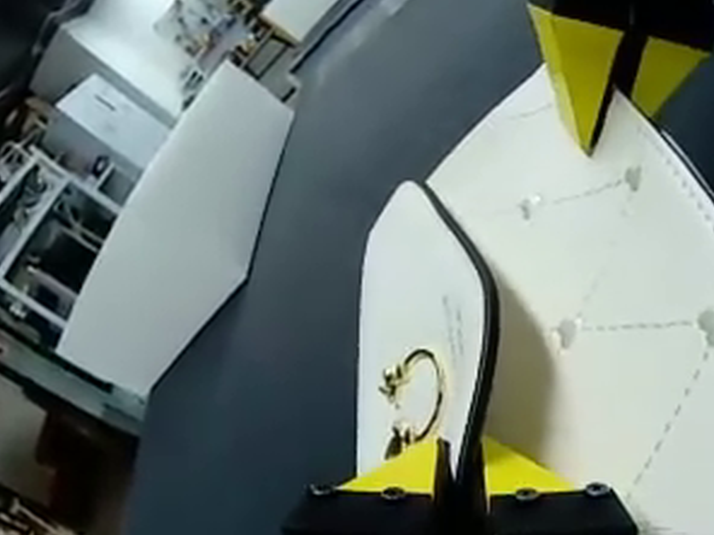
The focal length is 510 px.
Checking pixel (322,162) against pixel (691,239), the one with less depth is pixel (691,239).
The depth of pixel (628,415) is 9.2 centimeters.
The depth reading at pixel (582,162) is 13.8 centimeters.
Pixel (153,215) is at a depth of 48.2 centimeters.
